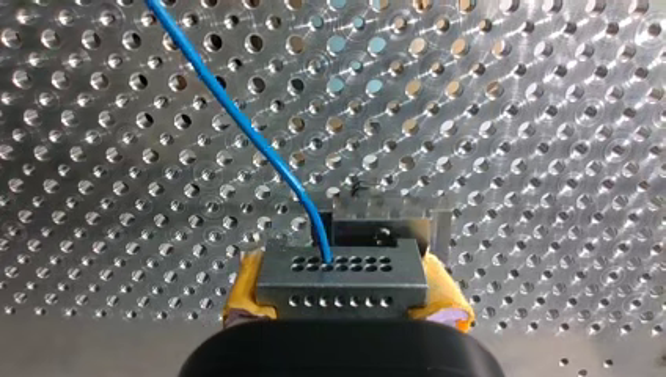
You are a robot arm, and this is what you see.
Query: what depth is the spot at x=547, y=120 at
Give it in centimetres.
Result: Estimated at 24.7 centimetres.
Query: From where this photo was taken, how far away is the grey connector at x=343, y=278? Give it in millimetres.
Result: Depth: 113 millimetres.
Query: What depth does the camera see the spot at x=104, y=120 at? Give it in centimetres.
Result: I'd estimate 25.4 centimetres.
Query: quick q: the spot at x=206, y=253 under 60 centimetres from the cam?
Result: Yep.
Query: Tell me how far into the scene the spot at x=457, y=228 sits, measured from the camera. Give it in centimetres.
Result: Roughly 27.8 centimetres from the viewpoint.
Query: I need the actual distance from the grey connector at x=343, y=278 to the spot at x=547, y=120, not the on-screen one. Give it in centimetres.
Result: That's roughly 18.3 centimetres.
